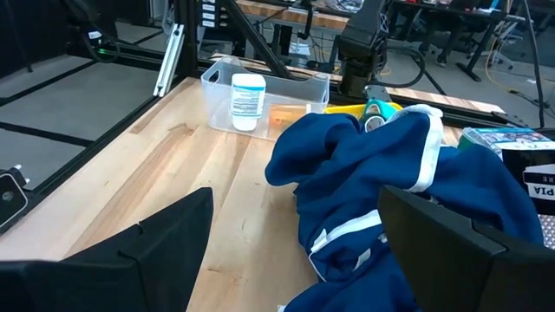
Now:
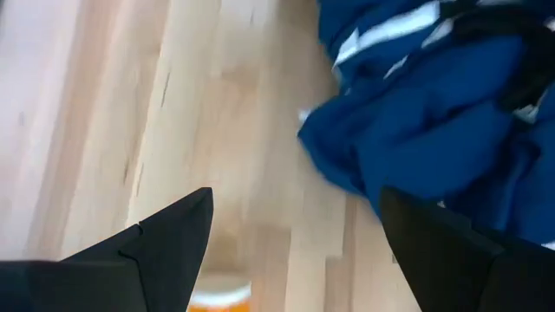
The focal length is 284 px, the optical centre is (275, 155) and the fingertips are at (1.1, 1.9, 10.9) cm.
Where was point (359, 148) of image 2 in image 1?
out of view
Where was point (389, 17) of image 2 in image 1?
[348, 220]
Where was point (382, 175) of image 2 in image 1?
out of view
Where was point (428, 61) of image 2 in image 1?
[387, 253]
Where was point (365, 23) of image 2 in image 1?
[331, 222]
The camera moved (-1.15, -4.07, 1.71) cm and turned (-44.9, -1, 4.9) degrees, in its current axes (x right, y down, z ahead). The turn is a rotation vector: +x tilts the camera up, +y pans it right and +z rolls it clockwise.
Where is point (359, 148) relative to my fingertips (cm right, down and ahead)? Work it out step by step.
Match in image 1: out of view, so can't triangulate
Estimated depth: about 18.2 cm
Right of the camera = (x - centre x) * depth / focal length = (359 - 275) * 18.2 / 284 = 5.4 cm
Down from the camera = (y - centre y) * depth / focal length = (148 - 155) * 18.2 / 284 = -0.4 cm
From the fingertips = (right, down, depth) - fingertips = (5.4, -0.4, 18.2) - (1.1, 1.9, 10.9) = (4.3, -2.3, 7.3) cm
Between the fingers? no
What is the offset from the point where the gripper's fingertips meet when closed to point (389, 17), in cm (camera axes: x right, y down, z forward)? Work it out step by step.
Match in image 1: (348, 220)
Lens distortion: small
Without the rotation = (348, 220) rotated by (44.9, 1, -4.9) degrees = (361, -31)
Shift in y = -31 - 17 = -48 px
Pixels from centre = -31 - 155 = -186 px
Depth = (focal length * move down - pixels from centre * move ahead) / shift = (284 * (-4.07) - (-186) * 1.71) / (-48) = (-1155.88 - (-318.06)) / (-48) = -837.82 / (-48) = 17.5 cm
Right of the camera = (x - centre x) * depth / focal length = (389 - 275) * 17.5 / 284 = 7.0 cm
Down from the camera = (y - centre y) * depth / focal length = (17 - 155) * 17.5 / 284 = -8.5 cm
From the fingertips = (right, down, depth) - fingertips = (7.0, -8.5, 17.5) - (1.1, 1.9, 10.9) = (5.9, -10.4, 6.6) cm
Between the fingers? no
